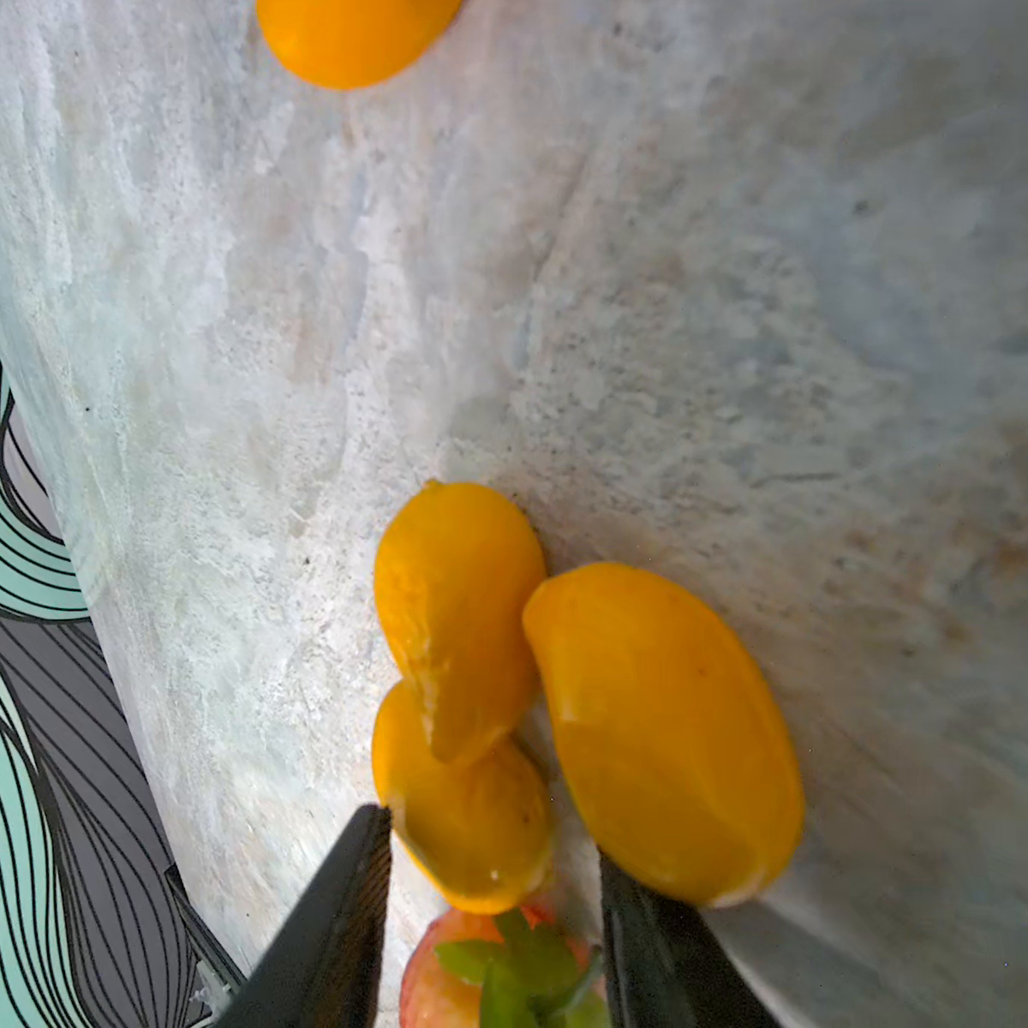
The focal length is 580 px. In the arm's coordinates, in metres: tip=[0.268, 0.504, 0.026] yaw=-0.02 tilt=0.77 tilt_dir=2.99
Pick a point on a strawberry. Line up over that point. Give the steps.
Strawberry: pixel (497, 972)
Spot straight below the gripper: (483, 837)
Offset right in the picture ≈ 0.008 m
Offset up in the picture ≈ -0.017 m
Picture right, in the arm's axes = (cos(yaw), sin(yaw)) = (cos(-0.02), sin(-0.02)) = (1.000, -0.020)
Picture up, in the arm's axes = (-sin(yaw), cos(yaw)) = (0.020, 1.000)
Move = offset right · picture right + offset up · picture up = 0.008 · (1.000, -0.020) + (-0.017) · (0.020, 1.000) = (0.008, -0.017) m
Target = tip + move = (0.268, 0.504) + (0.008, -0.017) = (0.276, 0.487) m
Distance to move = √(0.008² + (-0.017)²) = 0.019 m
Lined up to begin with (within 0.02 m)? 0.019 < 0.02, so yes
